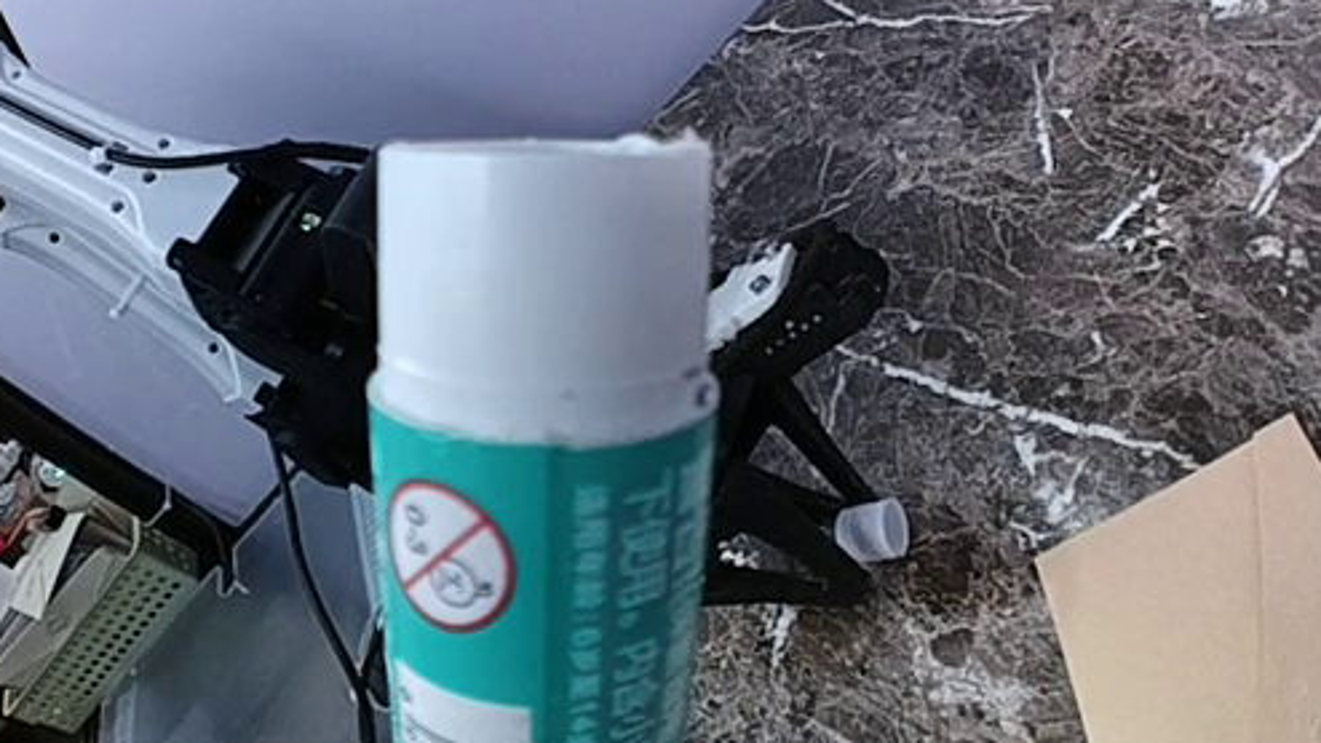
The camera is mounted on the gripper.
| the small white cap at pixel (544,265) width across (millimeters) | 14 |
| distance from the small white cap at pixel (544,265) to the teal-and-white glue stick at pixel (544,394) (millimeters) | 7 |
| the small white cap at pixel (544,265) end-to-end length (millimeters) | 20 |
| the small white cap at pixel (544,265) observed depth (millimeters) | 50 |
| the teal-and-white glue stick depth (millimeters) | 51 |
